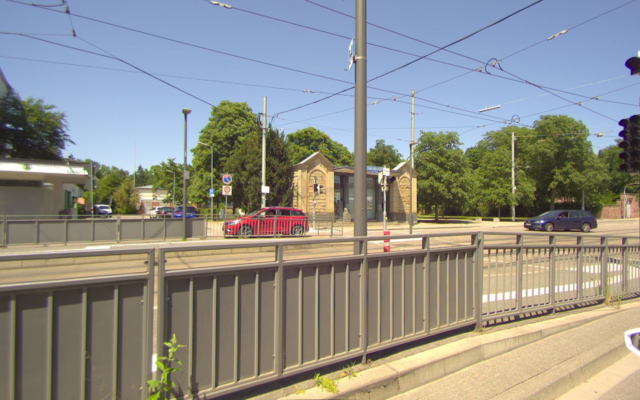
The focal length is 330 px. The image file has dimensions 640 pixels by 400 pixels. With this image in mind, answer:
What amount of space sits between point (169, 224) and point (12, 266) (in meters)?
4.69

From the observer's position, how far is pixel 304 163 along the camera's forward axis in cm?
2402

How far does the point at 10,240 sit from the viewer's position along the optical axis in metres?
9.78

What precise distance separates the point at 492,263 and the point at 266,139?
18.9 metres

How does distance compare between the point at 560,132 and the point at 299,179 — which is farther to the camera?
the point at 560,132

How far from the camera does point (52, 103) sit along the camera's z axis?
2671 centimetres

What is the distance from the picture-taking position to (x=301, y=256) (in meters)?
9.66

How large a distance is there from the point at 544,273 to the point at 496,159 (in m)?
37.1

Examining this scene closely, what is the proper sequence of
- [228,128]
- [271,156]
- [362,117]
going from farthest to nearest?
[228,128], [271,156], [362,117]

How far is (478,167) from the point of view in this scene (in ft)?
139

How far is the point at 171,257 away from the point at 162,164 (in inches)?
2116

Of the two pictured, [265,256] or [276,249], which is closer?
[265,256]

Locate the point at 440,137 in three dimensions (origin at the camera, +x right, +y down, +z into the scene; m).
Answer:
(12.04, -6.35, 33.38)

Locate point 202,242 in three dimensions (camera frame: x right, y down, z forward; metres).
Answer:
(-3.72, 1.19, 10.15)

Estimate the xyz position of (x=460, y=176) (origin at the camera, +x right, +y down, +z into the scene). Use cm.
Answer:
(1336, -236, 3173)

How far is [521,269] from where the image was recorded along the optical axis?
7846mm

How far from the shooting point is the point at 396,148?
1620 inches

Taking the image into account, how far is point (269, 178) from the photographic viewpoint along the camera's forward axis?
77.6ft

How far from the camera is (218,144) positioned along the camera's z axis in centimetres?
3647

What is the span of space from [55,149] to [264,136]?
53.0ft

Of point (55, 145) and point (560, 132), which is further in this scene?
point (560, 132)

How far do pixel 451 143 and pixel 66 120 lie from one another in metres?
35.5

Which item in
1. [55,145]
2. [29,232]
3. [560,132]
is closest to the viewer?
[29,232]
